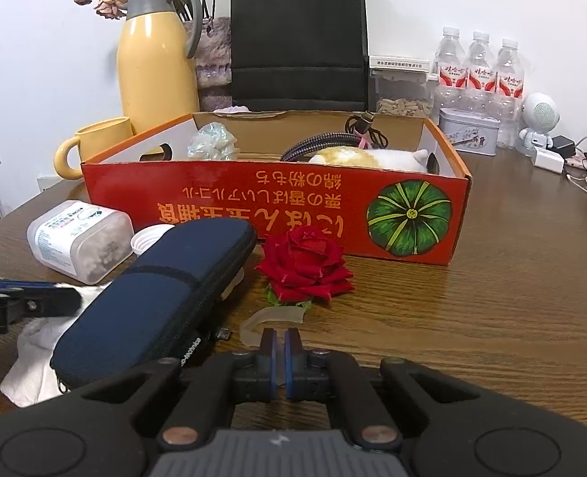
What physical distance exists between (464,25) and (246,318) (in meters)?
0.668

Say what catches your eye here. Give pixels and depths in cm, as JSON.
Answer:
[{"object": "navy zip case", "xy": [160, 294], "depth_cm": 15.0}, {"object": "pale curved strip", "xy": [264, 315], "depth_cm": 19.6}, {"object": "red cardboard box", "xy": [273, 209], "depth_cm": 24.1}, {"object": "red fabric rose", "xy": [305, 262], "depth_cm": 19.5}, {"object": "yellow flask", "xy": [156, 68], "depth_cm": 46.1}, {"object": "wooden tabletop", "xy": [531, 294], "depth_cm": 20.1}]

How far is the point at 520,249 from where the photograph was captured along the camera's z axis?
252 mm

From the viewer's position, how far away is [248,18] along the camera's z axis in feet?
1.737

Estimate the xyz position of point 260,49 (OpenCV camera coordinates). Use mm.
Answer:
(-58, -348, 555)

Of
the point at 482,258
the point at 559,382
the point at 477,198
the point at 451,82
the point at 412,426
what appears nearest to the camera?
the point at 412,426

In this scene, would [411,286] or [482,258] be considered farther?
[482,258]

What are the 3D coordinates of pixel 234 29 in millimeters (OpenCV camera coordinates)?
(-107, -395, 547)

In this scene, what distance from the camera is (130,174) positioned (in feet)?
0.834

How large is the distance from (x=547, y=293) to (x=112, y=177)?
363mm

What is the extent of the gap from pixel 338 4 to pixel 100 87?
27.97 inches

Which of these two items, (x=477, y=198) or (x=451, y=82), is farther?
(x=451, y=82)

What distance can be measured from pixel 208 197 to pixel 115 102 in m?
0.792

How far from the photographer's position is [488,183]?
0.390 metres

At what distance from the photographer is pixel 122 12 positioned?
47.6cm

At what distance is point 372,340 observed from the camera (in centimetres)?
17.8

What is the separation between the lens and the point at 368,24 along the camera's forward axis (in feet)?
1.854

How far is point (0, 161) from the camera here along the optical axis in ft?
3.603
